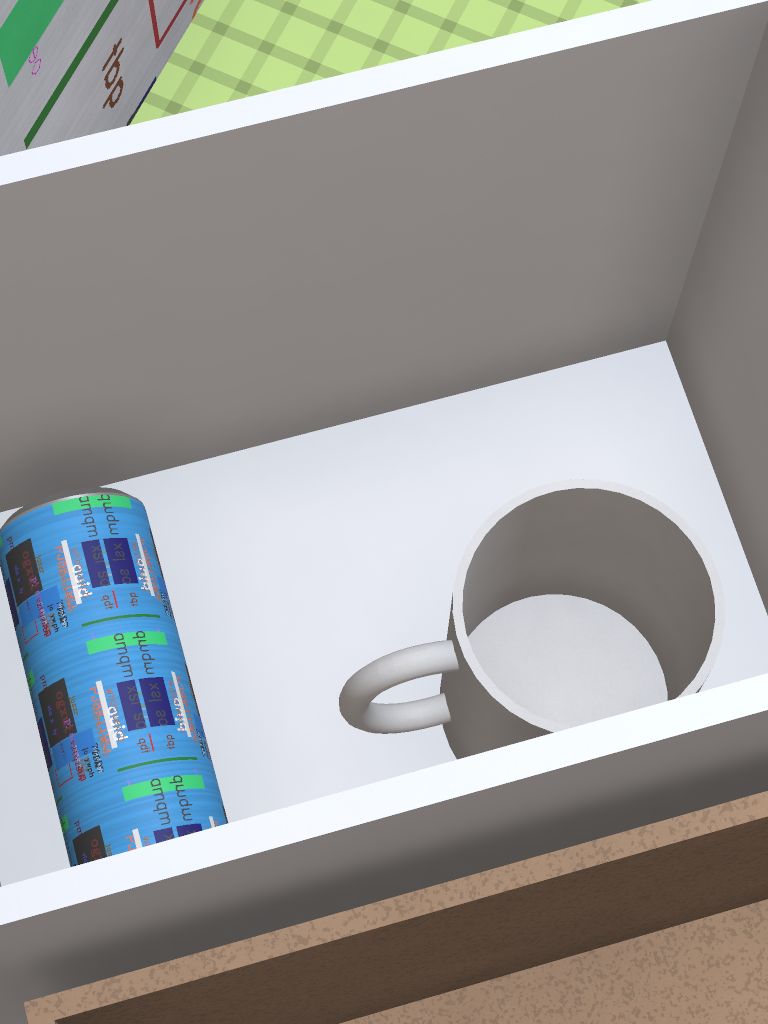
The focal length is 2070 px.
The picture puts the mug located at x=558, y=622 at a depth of 0.73 m.
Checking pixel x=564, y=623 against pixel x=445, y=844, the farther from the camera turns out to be pixel x=564, y=623.
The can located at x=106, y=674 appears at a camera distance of 0.67 m.
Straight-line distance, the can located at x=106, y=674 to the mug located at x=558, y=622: 0.16 m.
